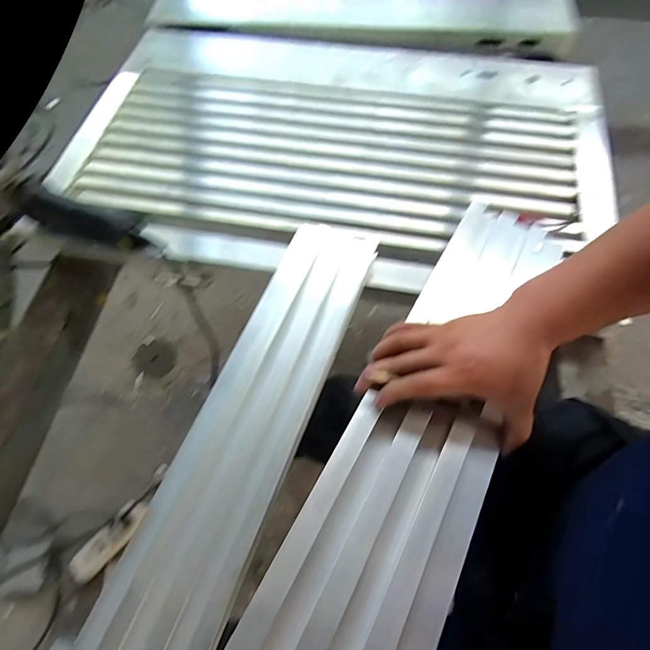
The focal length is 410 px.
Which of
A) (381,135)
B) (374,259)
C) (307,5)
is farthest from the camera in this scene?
(307,5)

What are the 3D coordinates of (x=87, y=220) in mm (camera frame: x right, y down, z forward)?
(-372, -163, 635)

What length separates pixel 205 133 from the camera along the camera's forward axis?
803mm

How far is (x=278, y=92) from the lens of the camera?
0.844 m

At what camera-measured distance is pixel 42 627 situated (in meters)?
0.872

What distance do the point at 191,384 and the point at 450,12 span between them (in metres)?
1.152

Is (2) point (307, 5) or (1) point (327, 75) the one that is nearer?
(1) point (327, 75)

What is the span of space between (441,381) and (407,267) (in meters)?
0.345

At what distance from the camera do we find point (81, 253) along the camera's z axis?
0.720 metres

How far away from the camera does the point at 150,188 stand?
750mm

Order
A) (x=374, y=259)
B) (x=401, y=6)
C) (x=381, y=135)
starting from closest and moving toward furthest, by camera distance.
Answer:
(x=374, y=259) → (x=381, y=135) → (x=401, y=6)

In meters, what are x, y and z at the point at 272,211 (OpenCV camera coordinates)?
(-0.095, -0.205, 0.733)

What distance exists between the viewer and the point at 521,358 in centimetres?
33.9

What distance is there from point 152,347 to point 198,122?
60.3cm

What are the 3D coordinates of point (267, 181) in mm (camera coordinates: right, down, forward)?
(-106, -267, 756)

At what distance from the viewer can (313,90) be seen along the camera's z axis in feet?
2.753

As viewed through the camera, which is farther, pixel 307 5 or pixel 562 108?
pixel 307 5

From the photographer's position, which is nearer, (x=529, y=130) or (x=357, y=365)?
(x=529, y=130)

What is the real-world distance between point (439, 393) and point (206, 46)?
95.4 cm

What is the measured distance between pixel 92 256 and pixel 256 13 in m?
0.713

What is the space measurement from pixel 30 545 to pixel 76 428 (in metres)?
0.265

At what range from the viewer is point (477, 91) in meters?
0.842

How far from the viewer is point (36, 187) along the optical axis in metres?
0.680
